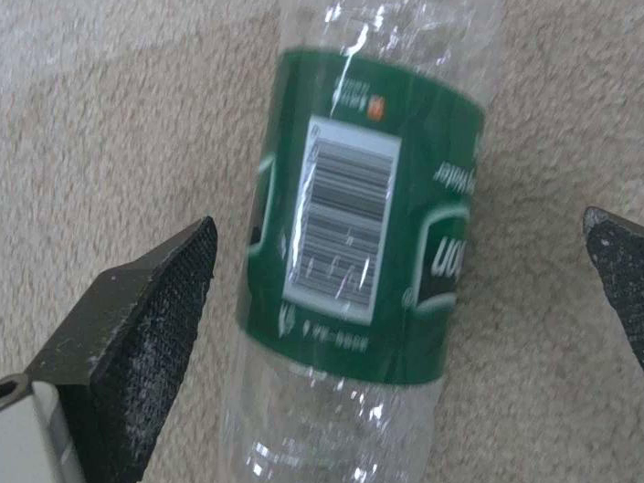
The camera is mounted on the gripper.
Prompt: Could you estimate how far the spot at column 531, row 456 is from the camera, in inches? Leave out the unit.
Response: 5.2

Prompt: What's the camera's distance to the spot at column 111, row 36, in inches? Leave out the unit.
Response: 6.9

Prompt: Which one is more distant from the lens: the spot at column 8, row 165 or the spot at column 607, row 157?
Response: spot at column 8, row 165

Prompt: what depth is the spot at column 488, row 303 at
Use inches. Leave out the unit.
Response: 5.4

Prompt: At what distance from the camera does the spot at column 28, row 148 appear, in inches? Leave out the unit.
Response: 7.1

Prompt: So how far away from us is the spot at column 499, row 309 in this picture, in inches? Leave out the unit.
Response: 5.3

